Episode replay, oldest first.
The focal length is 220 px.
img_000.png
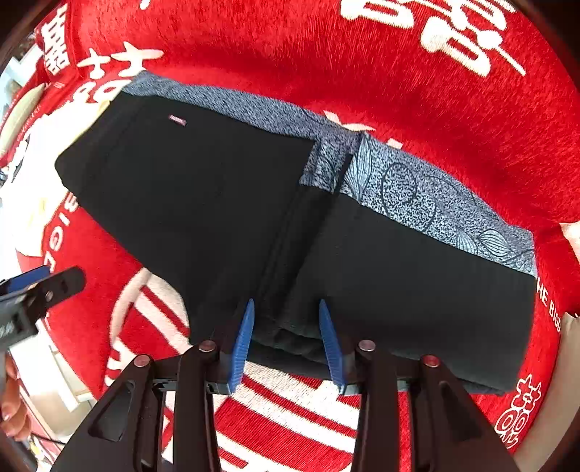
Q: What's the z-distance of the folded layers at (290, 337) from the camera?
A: about 13 cm
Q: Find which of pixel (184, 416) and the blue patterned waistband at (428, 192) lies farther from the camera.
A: the blue patterned waistband at (428, 192)
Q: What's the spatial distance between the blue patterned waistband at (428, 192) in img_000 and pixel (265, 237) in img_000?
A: about 13 cm
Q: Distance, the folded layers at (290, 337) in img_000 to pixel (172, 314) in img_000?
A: about 10 cm
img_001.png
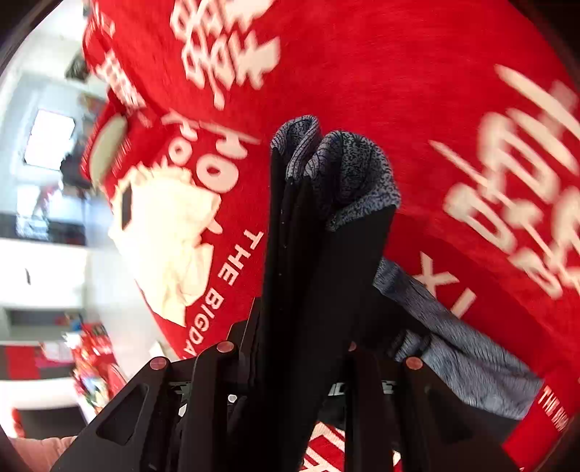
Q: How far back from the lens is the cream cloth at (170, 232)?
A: about 48 cm
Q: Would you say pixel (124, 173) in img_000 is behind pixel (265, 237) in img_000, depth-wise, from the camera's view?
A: yes
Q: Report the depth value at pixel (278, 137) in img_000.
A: about 17 cm
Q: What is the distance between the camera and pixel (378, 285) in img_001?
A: about 27 cm
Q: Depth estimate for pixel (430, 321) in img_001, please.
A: about 22 cm
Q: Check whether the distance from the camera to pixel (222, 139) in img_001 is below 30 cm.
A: no
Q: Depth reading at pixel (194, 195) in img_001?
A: about 46 cm
